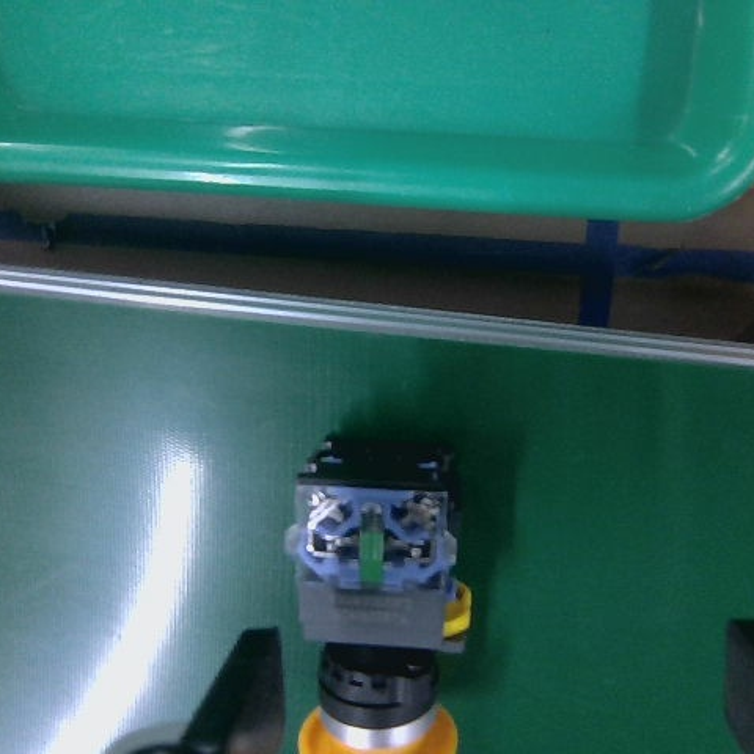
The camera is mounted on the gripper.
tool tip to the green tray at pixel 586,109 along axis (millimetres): 69
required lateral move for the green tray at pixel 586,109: right
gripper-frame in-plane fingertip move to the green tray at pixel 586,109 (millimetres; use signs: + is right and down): [30, -130]
